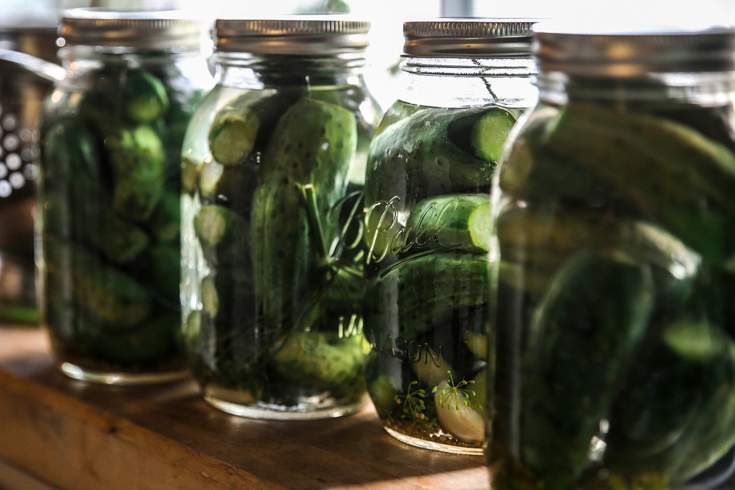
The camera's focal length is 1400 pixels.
What is the maximum extent of the glass mason jar located at <439, 225>? Answer: approximately 18.0 centimetres
Actual length of the silver metal jar lid located at <291, 35>, please. Answer: approximately 6.7 centimetres
Guess how far the silver metal jar lid located at <291, 35> is from the lens. Answer: approximately 61.2 centimetres
Can you tell me which is farther away, the glass mason jar located at <439, 225> or the whole cucumber in brine located at <580, 362>? Answer: the glass mason jar
distance from the silver metal jar lid located at <291, 35> to the glass mason jar located at <439, 225>? Answer: approximately 10.9 centimetres
